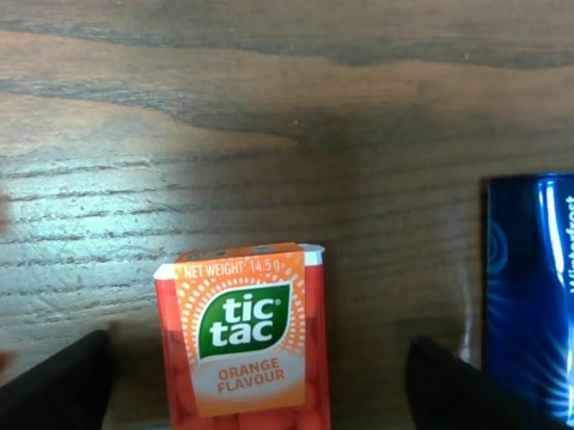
The vector from the blue pack at pixel (569,287) to the table at pixel (234,120) has a length of 0.087 m.
The distance from the camera to the surface at (419,49) is 0.113 m.
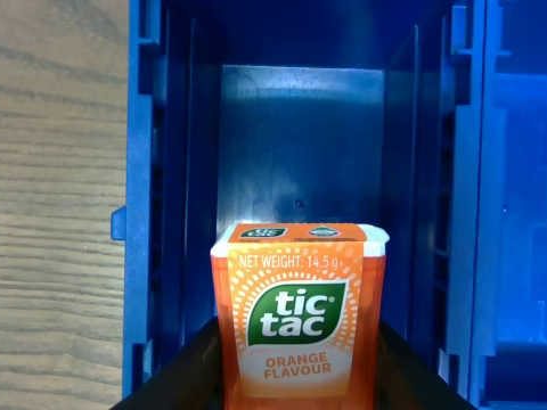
The vector from the blue tray at pixel (141,171) to the orange candy box at pixel (300,313) has a length of 0.062 m.
The distance from the camera to the orange candy box at pixel (300,313) is 0.074 m.
